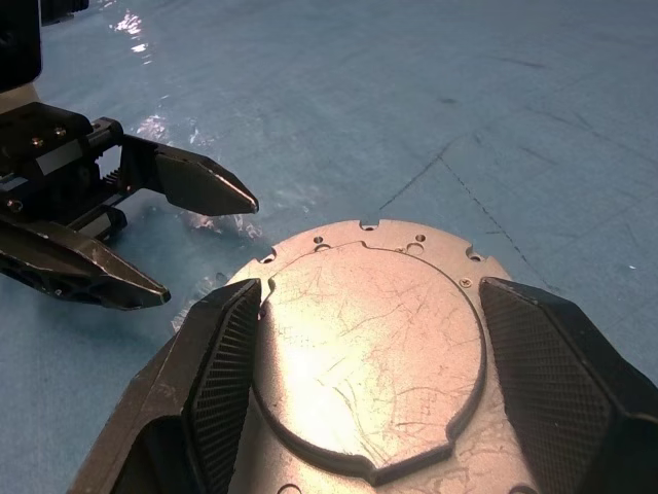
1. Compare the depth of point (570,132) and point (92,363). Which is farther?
point (570,132)
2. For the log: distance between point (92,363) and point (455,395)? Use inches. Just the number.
5.4
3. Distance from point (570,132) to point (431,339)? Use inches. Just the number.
7.1
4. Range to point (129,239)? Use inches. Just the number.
8.3
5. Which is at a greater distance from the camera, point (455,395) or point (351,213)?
point (351,213)
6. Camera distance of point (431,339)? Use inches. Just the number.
3.8
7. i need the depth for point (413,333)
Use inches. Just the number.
3.8
